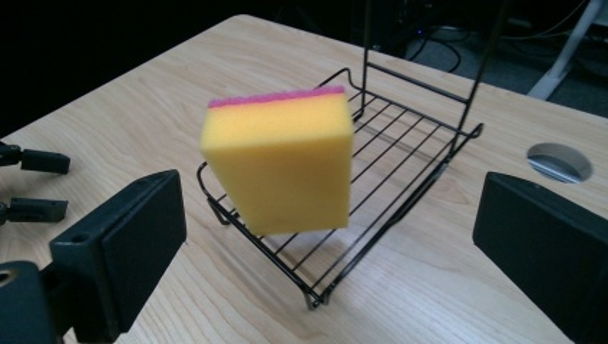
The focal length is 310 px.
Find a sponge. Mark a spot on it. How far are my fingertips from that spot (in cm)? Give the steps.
Where the fingertips would meet: at (328, 190), depth ≈ 11.2 cm
Sponge: at (277, 135), depth ≈ 13.7 cm
Forward = object depth − fingertip depth = 13.7 − 11.2 = 2.5 cm
Right of the fingertips ≈ -2.0 cm
Down from the fingertips ≈ -2.2 cm
Total distance = √(forward² + right² + down²) = √(2.5² + (-2.0)² + (-2.2)²) = 3.9 cm
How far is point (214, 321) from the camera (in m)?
0.225
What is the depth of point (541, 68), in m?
1.427
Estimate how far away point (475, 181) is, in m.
0.277
